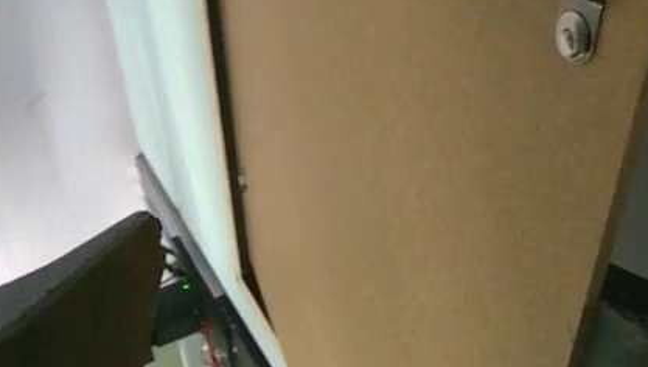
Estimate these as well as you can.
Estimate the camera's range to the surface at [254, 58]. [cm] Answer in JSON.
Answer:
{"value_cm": 32.5}
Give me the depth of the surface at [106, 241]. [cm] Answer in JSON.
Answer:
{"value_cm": 12.1}
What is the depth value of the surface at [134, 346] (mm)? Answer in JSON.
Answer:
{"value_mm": 128}
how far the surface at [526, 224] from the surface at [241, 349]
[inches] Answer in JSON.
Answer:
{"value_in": 22.5}
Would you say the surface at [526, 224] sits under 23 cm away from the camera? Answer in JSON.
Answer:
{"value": true}
